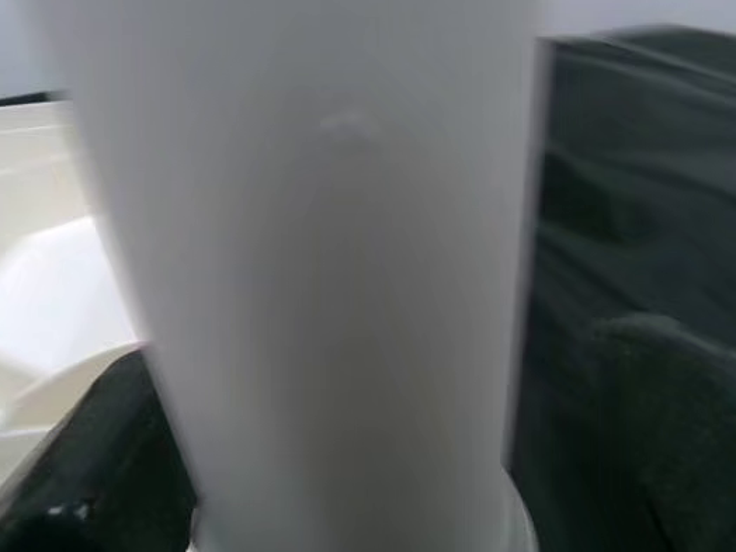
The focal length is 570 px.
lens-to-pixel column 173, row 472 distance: 7 cm
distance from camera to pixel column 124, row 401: 6 cm
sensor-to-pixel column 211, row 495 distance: 7 cm
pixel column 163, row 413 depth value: 7 cm
